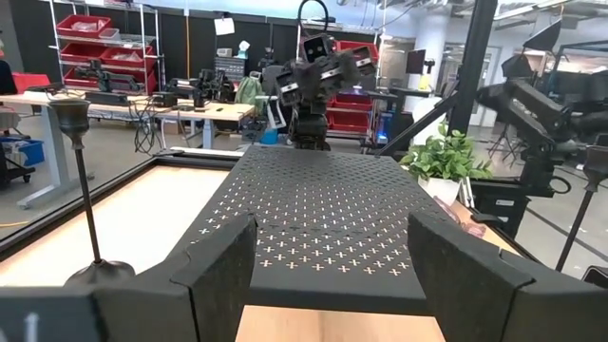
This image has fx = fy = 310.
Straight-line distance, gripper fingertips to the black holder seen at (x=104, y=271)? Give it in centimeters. It's 34.0 cm.
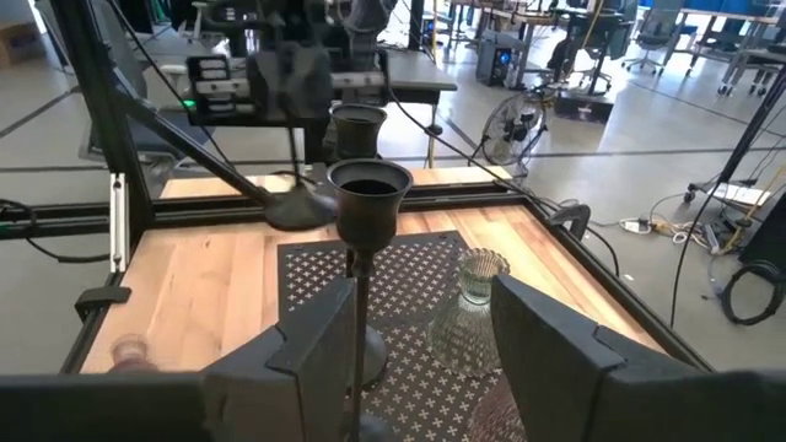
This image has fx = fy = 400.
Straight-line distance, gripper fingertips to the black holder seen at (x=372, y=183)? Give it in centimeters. It's 6.5 cm.
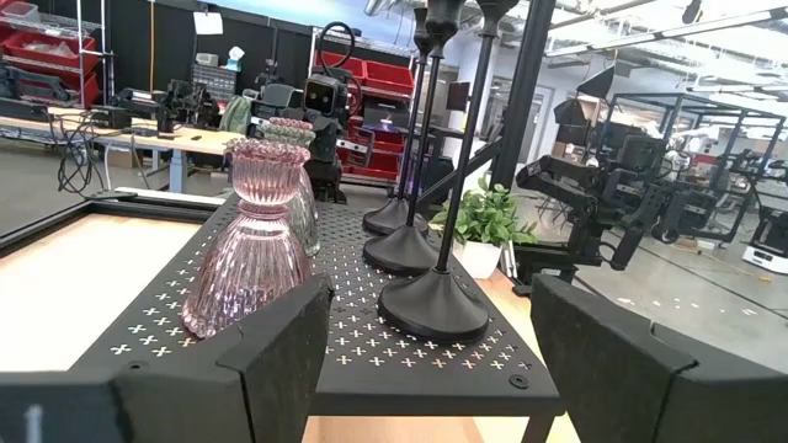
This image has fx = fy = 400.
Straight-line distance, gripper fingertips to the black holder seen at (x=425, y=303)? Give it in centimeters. It's 12.5 cm.
